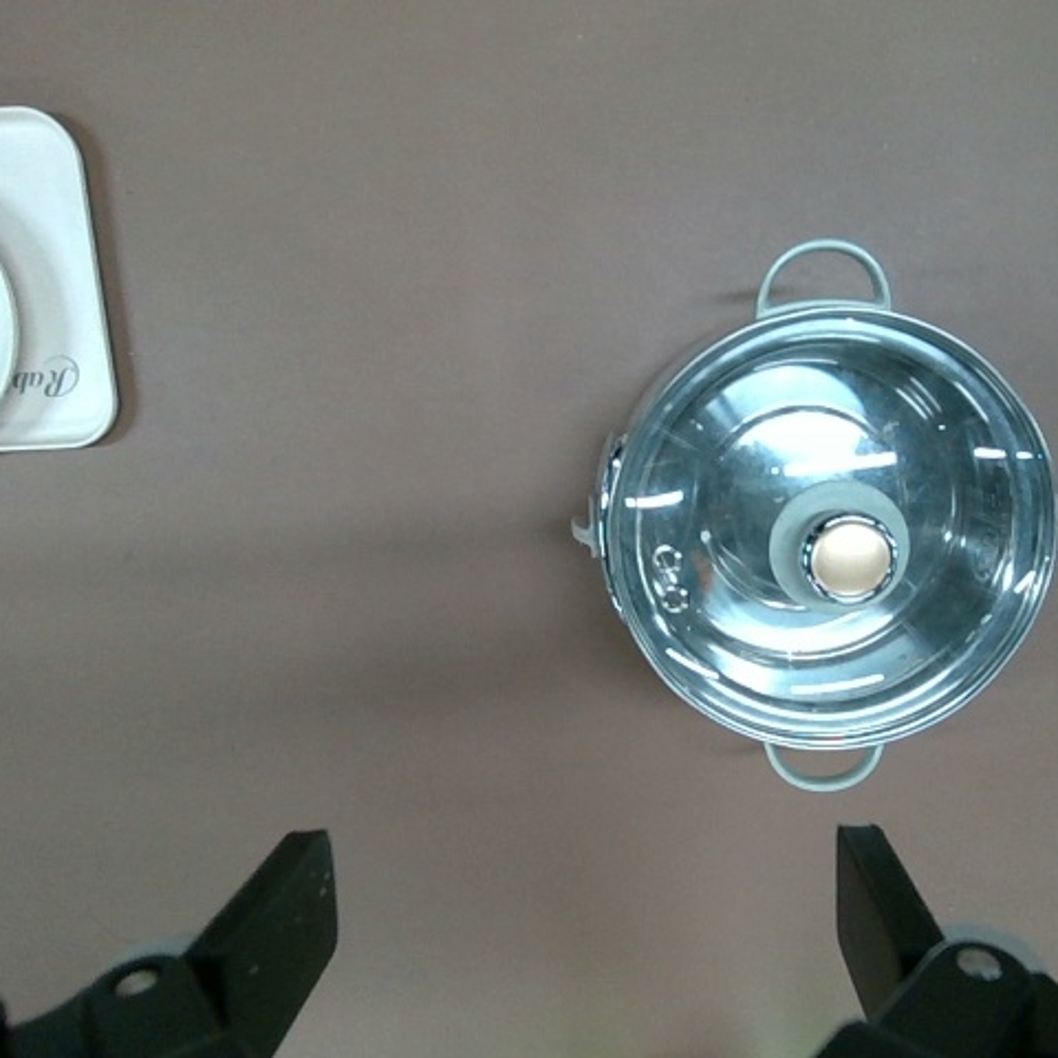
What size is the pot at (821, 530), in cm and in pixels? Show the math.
Real size ≈ 24.4 cm
Edges: (673, 688), (987, 363)
Size in pixels = √((987 - 673)² + (688 - 363)²) = 452 px
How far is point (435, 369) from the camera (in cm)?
57.9
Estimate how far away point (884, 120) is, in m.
0.54
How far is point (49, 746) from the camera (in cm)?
63.2
